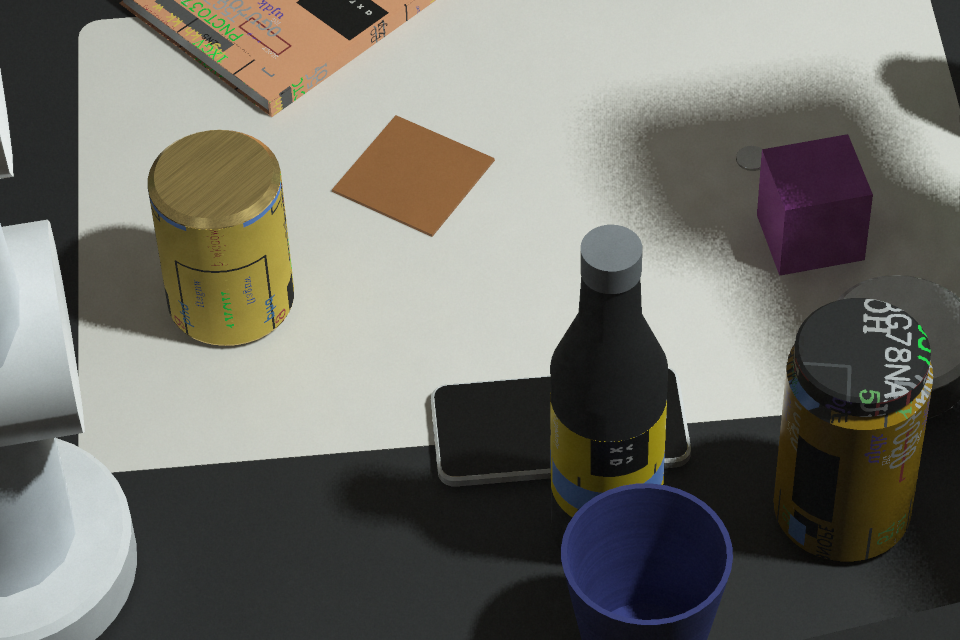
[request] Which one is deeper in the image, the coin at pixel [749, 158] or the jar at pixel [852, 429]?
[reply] Out of the jar at pixel [852, 429] and the coin at pixel [749, 158], the one further from the camera is the coin.
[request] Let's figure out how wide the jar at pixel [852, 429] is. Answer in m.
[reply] To grasp the jar at pixel [852, 429], the gripper must open about 0.07 meters.
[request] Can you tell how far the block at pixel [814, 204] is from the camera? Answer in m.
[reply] The block at pixel [814, 204] is at a depth of 1.62 meters.
